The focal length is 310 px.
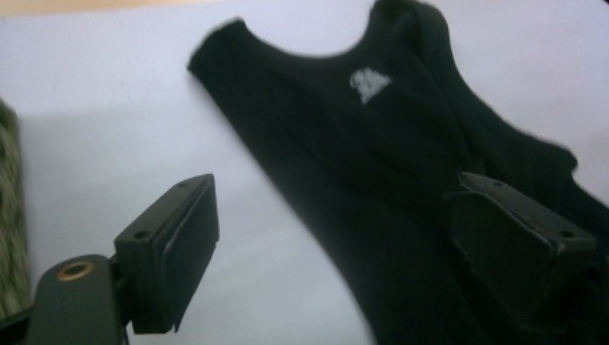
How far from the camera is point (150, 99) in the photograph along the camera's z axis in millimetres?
189

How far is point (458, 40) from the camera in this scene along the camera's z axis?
0.924ft

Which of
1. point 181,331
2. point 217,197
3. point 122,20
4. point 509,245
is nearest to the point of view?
point 509,245

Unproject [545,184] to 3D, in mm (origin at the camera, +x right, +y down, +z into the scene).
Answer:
(169, 9, 217)

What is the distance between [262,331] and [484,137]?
19.7cm

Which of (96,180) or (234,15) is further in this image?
(234,15)

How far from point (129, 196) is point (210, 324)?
0.076 metres

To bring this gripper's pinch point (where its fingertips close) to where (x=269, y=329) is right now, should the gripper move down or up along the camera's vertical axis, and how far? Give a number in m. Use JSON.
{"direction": "down", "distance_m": 0.064}

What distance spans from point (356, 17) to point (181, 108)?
17.1 centimetres

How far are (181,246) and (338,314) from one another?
4.06 inches

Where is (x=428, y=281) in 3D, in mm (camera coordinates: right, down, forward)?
(66, 58, 167)

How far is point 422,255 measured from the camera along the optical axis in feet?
0.566

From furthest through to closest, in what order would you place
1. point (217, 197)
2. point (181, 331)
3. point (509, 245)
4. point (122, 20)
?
point (122, 20) → point (217, 197) → point (181, 331) → point (509, 245)

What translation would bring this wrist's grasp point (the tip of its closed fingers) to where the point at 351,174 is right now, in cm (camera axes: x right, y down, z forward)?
(1.8, -0.6, 7.4)

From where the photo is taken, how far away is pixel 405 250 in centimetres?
17.2

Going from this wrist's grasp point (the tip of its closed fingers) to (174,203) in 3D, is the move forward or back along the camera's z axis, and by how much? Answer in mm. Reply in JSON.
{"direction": "back", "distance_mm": 34}

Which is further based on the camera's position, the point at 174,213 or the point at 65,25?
the point at 65,25

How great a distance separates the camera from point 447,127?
217 mm

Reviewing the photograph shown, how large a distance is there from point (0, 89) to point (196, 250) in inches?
7.15

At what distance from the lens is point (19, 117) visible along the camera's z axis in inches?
6.61

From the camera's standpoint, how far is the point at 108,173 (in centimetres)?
16.2

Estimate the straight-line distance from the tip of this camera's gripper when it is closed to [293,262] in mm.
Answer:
61

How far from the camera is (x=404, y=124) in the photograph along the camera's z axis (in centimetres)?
21.3

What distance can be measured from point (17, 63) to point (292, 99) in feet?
0.537

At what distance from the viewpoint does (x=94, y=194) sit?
156 mm

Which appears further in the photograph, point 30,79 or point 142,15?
point 142,15

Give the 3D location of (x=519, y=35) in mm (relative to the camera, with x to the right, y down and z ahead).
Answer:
(213, -136, 307)
